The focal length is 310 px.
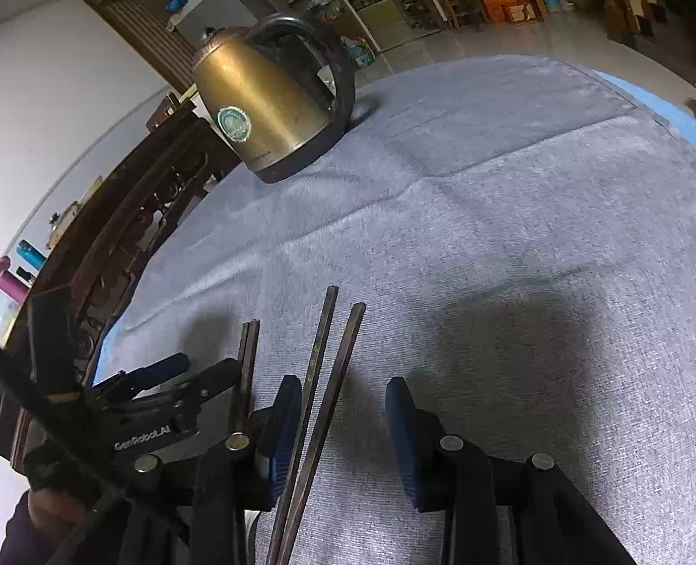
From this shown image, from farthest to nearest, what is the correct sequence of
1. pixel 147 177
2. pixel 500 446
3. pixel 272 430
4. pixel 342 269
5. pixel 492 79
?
pixel 147 177 → pixel 492 79 → pixel 342 269 → pixel 500 446 → pixel 272 430

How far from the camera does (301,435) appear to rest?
0.160 metres

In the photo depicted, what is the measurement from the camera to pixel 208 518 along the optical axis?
48mm

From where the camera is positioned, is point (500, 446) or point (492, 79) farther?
point (492, 79)

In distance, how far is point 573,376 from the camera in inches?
4.14

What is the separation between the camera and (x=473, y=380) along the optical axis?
13.1cm

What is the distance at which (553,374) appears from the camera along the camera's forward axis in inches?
4.38

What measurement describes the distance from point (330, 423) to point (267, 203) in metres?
0.284

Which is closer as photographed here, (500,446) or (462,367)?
(500,446)

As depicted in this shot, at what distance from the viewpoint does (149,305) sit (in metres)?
0.416

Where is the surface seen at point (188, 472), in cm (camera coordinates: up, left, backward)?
(-5.3, 4.5, -6.7)

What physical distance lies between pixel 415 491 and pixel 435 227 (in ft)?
0.536

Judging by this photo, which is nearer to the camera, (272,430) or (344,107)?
(272,430)

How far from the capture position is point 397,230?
0.214 m

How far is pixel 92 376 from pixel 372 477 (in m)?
0.585

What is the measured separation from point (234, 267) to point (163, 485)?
271 mm

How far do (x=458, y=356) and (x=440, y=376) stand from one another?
0.51 inches

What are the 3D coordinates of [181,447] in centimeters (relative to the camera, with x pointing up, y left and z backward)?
(-13.6, 13.9, -20.5)

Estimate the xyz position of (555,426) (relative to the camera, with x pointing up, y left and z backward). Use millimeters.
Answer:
(-59, -88, -98)

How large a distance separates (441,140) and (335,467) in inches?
10.61

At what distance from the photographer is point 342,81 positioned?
1.042 ft

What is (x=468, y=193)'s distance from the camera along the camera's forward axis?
199 millimetres

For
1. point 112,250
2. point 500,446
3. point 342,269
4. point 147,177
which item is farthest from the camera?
point 147,177
